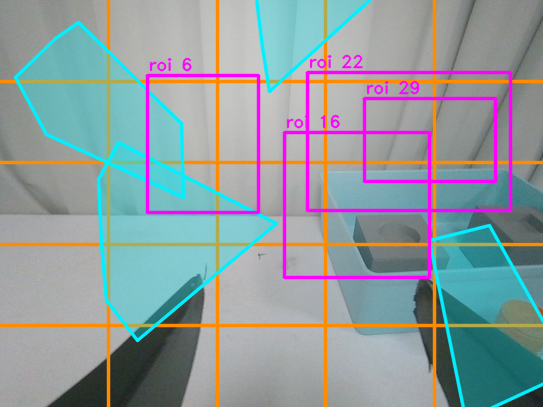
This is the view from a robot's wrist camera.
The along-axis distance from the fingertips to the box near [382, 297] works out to 179 mm.
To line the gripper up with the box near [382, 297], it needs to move 106 mm to the right.
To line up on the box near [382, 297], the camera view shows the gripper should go down.
